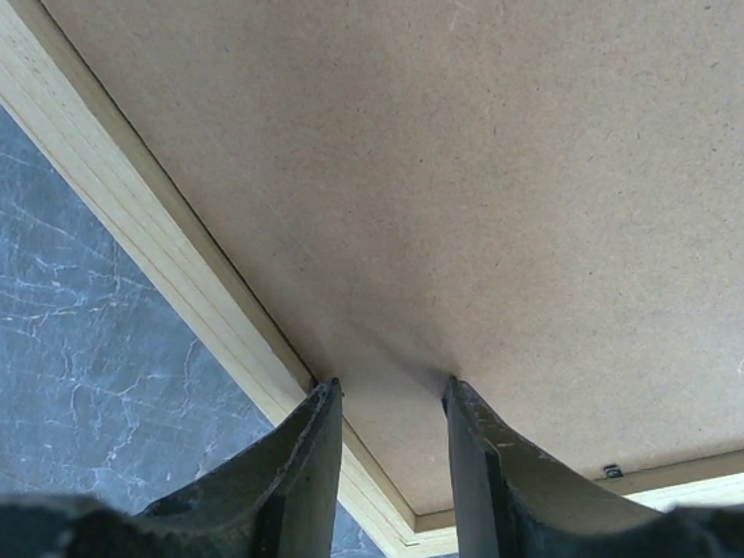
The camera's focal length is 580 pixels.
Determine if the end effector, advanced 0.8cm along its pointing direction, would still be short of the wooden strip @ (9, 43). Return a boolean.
true

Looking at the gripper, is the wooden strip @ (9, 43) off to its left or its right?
left

